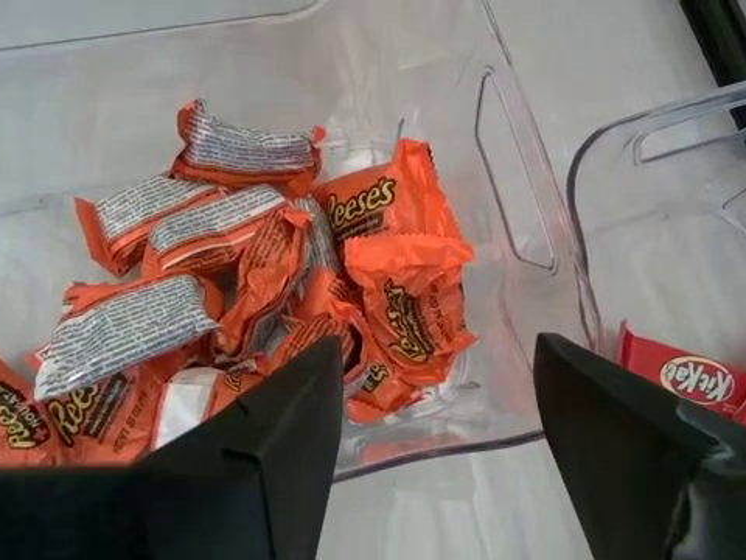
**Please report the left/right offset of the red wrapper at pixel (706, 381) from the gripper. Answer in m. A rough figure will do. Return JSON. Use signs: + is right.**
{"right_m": 0.14}

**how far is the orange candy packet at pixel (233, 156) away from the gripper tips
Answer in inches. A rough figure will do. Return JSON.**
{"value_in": 6}

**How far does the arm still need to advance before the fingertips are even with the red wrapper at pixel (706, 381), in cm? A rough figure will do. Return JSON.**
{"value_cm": 11}

